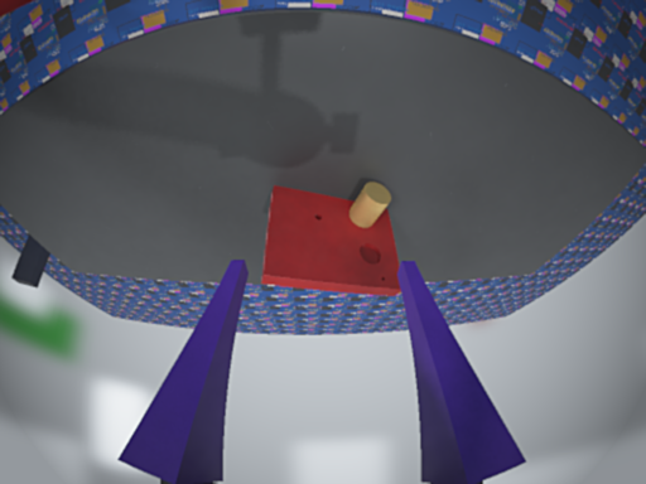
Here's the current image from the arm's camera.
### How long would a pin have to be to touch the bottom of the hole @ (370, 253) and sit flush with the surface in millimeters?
8

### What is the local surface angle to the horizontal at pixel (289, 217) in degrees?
90

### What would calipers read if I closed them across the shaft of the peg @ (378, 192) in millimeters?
35

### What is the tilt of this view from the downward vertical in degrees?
57

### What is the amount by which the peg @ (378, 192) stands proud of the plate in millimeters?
47

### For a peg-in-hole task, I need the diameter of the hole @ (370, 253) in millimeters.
29

